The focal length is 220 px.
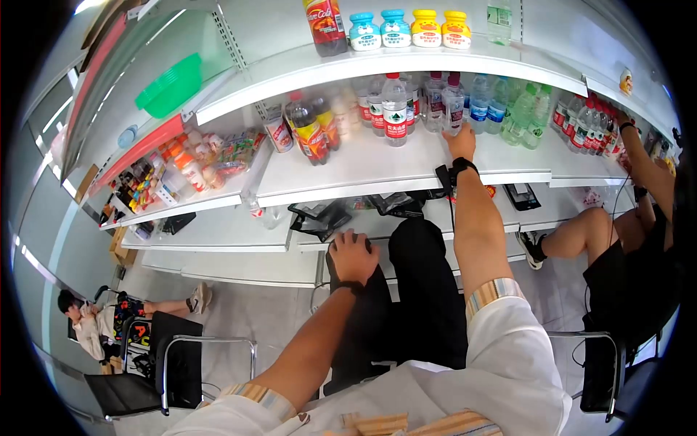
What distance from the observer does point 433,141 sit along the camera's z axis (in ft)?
2.028

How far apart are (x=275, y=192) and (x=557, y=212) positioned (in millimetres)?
1210

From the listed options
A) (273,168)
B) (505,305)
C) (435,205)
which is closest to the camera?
(505,305)

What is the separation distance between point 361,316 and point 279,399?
1.106 feet

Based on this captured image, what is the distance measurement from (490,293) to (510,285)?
33mm

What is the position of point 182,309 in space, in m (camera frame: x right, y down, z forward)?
(-1.204, 0.668, 1.161)

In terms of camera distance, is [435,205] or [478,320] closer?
[478,320]

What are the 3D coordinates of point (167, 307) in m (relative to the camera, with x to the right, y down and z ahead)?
(-1.329, 0.664, 1.112)

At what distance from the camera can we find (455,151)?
0.513 m

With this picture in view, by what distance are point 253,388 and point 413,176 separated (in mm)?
545

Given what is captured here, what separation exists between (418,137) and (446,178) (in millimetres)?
215

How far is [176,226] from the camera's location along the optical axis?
1.105 meters

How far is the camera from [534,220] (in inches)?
29.02

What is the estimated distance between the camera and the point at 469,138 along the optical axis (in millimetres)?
510

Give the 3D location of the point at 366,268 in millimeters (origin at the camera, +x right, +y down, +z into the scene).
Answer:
(35, 117, 493)

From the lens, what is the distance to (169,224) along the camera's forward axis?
43.82 inches

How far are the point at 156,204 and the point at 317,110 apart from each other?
916 mm

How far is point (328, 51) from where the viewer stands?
13.18 inches

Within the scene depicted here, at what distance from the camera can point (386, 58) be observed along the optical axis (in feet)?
0.932

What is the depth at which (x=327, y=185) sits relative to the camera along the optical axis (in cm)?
59.4

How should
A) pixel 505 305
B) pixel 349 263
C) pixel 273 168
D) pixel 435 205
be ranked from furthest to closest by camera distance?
pixel 435 205
pixel 273 168
pixel 349 263
pixel 505 305

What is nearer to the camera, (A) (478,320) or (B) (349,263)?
(A) (478,320)
